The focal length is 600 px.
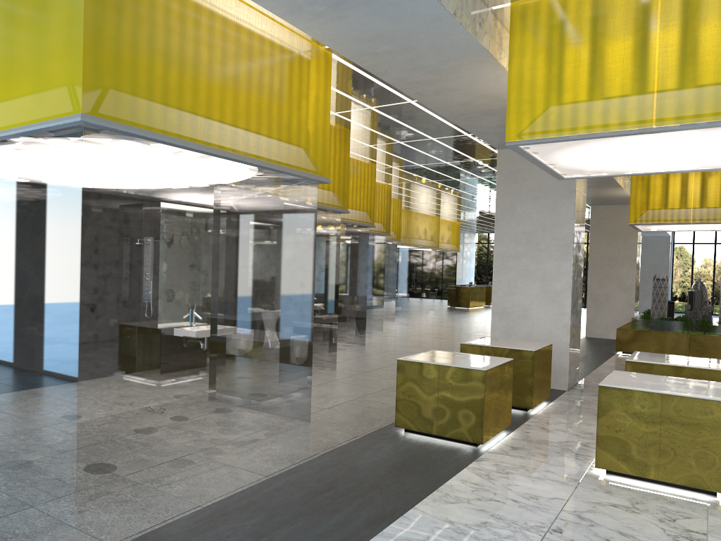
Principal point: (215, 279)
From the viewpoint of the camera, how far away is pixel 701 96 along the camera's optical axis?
21.0 feet

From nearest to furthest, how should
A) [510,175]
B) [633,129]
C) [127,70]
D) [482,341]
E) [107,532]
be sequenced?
[107,532], [127,70], [633,129], [482,341], [510,175]

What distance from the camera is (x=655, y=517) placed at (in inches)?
247

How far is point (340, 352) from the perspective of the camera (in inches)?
704

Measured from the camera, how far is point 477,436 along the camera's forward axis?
8449 mm

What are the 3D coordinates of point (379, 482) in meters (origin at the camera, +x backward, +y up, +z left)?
(-7.06, -2.39, -1.93)

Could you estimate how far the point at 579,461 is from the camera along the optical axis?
320 inches

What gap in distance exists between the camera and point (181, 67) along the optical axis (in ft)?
22.7

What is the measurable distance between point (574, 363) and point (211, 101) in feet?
36.3

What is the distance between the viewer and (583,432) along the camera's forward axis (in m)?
9.57

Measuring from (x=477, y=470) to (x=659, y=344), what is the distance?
1519 cm

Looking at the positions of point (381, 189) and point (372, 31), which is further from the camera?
point (381, 189)

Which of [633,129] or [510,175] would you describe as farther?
[510,175]

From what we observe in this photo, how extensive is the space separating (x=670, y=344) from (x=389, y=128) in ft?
39.3

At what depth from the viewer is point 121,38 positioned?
6.21 m

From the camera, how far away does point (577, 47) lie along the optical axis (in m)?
7.14

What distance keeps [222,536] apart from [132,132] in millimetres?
4097

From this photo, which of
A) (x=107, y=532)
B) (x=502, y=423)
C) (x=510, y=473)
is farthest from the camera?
(x=502, y=423)

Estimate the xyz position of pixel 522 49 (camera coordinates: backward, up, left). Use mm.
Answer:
(-7518, 2876, -3868)

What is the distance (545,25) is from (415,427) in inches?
224

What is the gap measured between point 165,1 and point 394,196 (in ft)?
75.6

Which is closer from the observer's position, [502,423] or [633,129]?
[633,129]

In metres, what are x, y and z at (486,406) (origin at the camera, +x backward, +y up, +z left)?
(-8.45, -1.79, -3.82)
